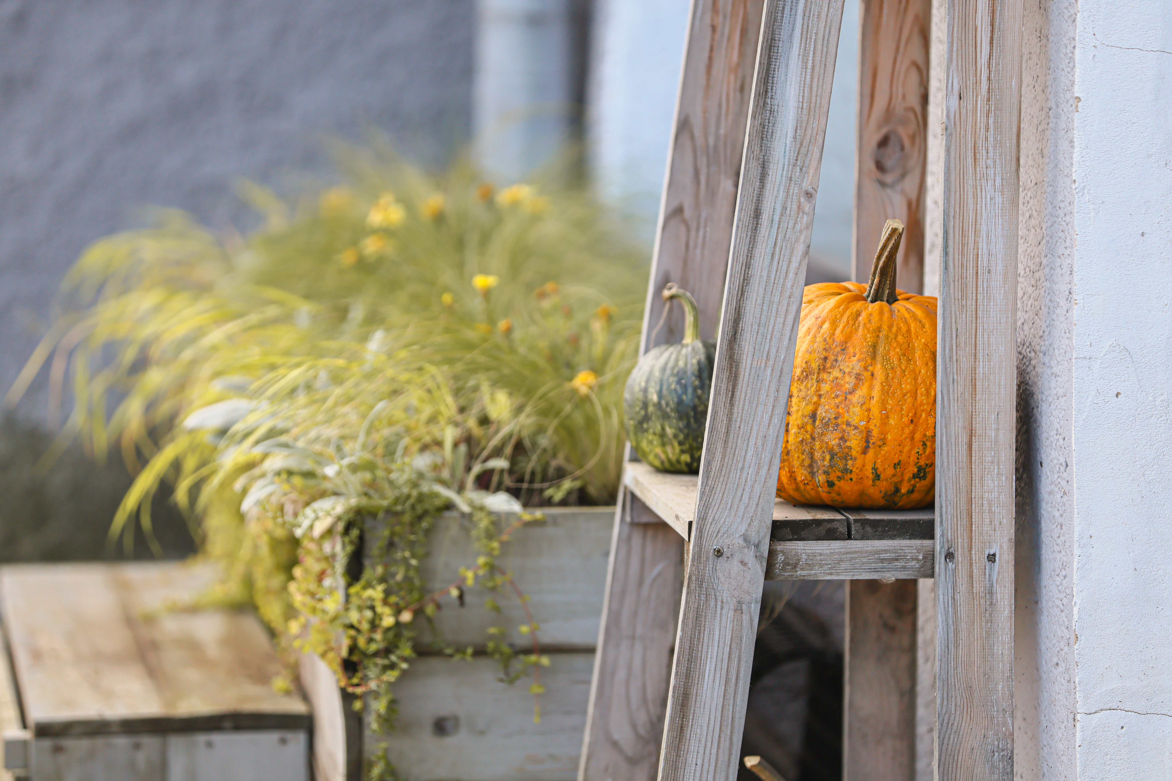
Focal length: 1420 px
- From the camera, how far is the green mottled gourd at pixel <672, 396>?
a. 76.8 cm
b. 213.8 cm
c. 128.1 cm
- c.
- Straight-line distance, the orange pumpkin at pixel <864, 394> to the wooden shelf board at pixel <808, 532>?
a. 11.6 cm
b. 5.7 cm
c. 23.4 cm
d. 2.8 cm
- a.
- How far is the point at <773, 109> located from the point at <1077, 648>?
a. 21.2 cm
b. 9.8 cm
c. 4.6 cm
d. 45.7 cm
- d.
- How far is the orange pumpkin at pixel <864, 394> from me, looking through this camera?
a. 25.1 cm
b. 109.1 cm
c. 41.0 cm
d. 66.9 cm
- b.
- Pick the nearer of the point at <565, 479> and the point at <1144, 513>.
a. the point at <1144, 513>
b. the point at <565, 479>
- a.
